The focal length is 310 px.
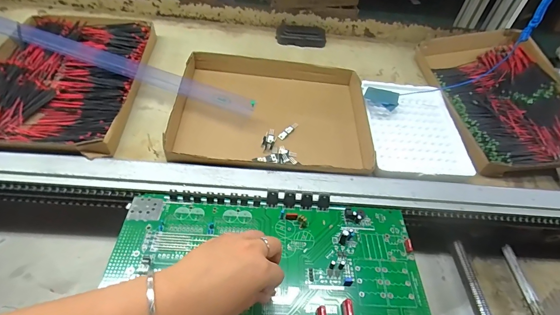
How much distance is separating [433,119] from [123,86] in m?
0.537

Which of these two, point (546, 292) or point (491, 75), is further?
point (491, 75)

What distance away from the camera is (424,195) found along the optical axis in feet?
1.432

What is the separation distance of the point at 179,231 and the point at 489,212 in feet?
1.382

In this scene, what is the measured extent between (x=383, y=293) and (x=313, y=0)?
2.306m

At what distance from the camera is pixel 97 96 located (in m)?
0.502

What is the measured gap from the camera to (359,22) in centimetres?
67.8

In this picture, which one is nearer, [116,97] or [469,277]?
[469,277]

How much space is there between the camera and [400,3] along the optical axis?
2325mm

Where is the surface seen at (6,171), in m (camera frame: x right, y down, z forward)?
(-0.356, 0.019, 0.400)

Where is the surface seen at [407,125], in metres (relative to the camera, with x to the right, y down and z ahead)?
(0.223, -0.056, 0.538)

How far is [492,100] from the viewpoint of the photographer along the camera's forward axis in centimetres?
56.1

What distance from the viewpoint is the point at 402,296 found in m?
0.353

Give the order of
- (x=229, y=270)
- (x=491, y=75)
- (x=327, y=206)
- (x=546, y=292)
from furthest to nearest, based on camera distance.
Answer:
(x=491, y=75) > (x=546, y=292) > (x=327, y=206) > (x=229, y=270)

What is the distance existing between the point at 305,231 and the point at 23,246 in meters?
0.425

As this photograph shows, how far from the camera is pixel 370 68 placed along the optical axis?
642 mm

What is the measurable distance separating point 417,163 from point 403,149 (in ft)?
0.106

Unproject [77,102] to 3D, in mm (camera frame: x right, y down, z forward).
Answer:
(-324, -88, 492)

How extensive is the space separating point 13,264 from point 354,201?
49.4cm

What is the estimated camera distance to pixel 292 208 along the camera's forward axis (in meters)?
0.417

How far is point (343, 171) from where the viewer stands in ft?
1.468

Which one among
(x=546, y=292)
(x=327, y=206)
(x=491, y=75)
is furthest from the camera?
(x=491, y=75)

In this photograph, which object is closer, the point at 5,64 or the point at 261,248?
the point at 261,248
